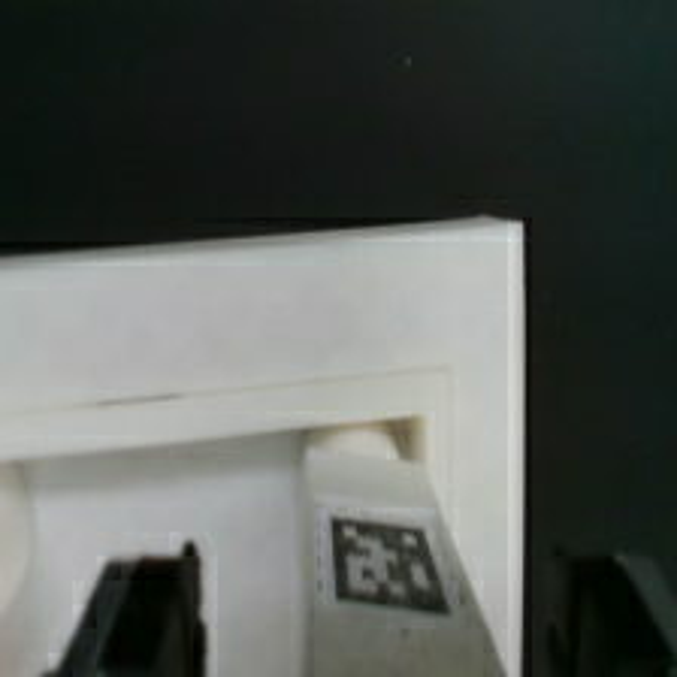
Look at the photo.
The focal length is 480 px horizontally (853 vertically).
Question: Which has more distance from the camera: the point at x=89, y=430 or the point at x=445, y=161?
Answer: point at x=445, y=161

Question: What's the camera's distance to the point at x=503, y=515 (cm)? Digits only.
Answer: 12.9

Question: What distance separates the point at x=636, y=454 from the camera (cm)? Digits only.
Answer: 16.4

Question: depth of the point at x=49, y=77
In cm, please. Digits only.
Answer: 13.6

